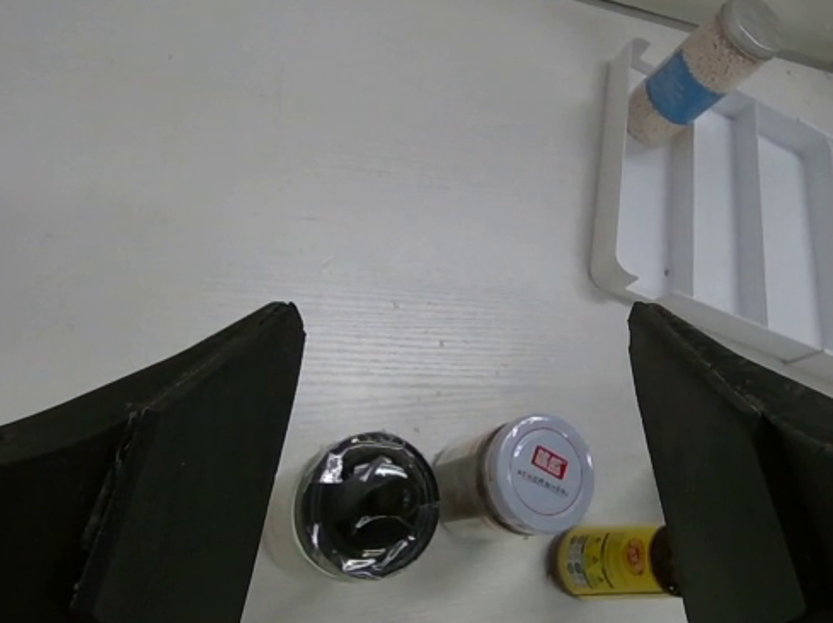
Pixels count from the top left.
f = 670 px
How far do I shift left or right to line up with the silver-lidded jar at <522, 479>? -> Best guess: 2.2 cm to the right.
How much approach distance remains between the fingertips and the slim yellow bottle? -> 1.8 cm along the approach axis.
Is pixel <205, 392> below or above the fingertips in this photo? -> Pixel <205, 392> appears below the fingertips in the photo.
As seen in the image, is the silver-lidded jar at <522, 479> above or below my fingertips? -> The silver-lidded jar at <522, 479> appears below the fingertips in the image.
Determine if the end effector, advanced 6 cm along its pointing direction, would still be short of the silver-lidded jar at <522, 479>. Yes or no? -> no
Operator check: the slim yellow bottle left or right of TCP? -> Pretty sure it's right.
